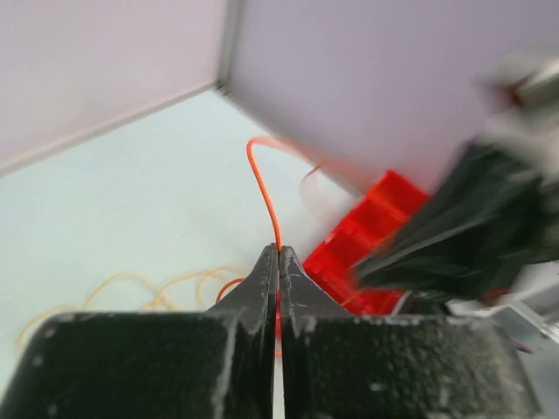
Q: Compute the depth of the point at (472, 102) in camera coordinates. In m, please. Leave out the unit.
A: 0.649
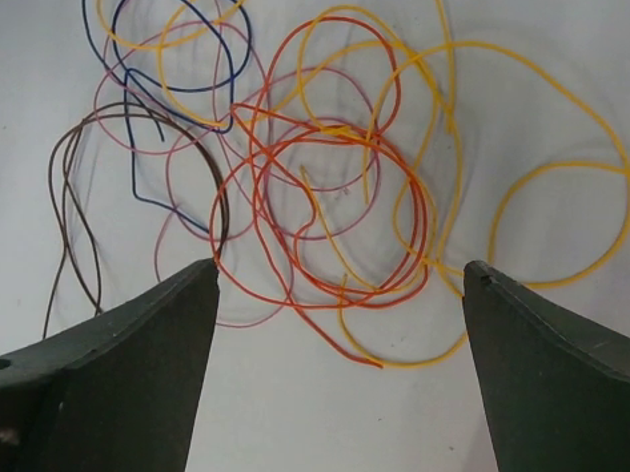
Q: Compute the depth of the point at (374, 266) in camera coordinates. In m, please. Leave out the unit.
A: 0.275
